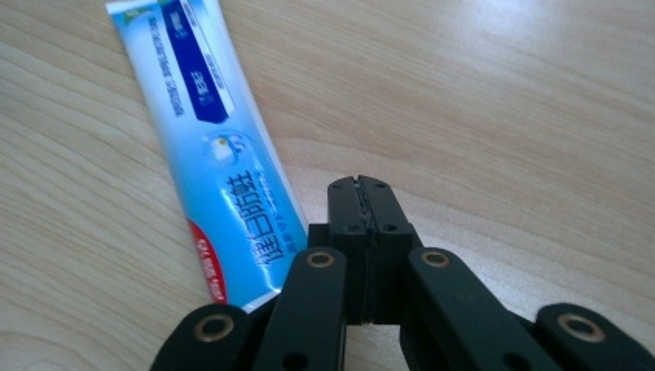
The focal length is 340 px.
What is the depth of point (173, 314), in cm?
12.4
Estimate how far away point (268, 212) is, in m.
0.104
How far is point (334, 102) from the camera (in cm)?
16.3
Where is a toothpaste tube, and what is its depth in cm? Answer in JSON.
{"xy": [241, 211], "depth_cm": 10.4}
